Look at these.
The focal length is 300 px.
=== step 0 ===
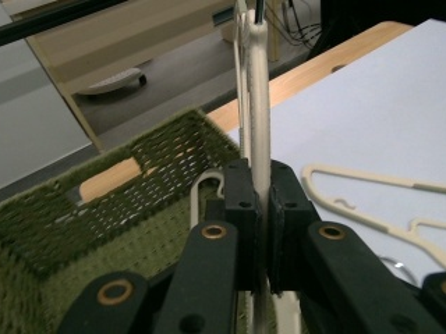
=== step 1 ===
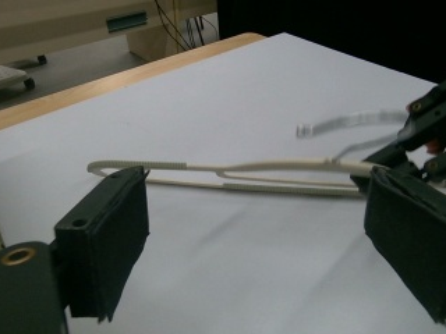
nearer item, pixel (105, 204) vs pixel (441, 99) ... Pixel (105, 204).
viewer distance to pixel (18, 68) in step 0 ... 44.9 inches.
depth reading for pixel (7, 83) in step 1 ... 61.7 inches.
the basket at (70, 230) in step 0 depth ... 13.9 inches.
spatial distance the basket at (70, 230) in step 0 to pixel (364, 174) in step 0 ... 14.7 inches.
